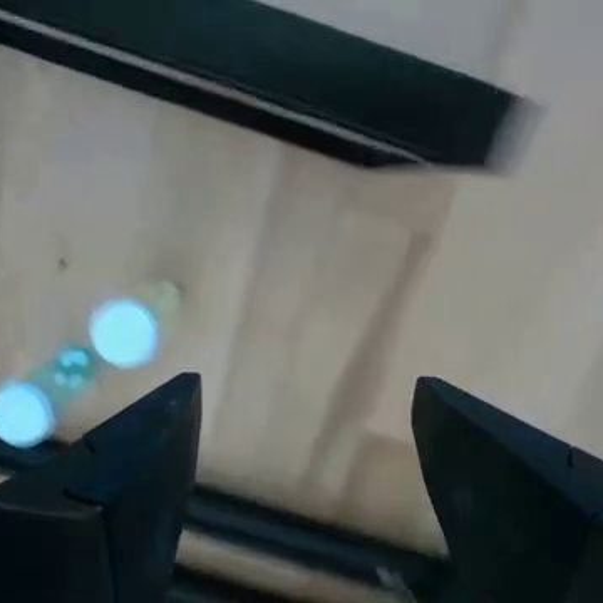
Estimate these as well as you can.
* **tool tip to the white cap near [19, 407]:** 6.5 inches
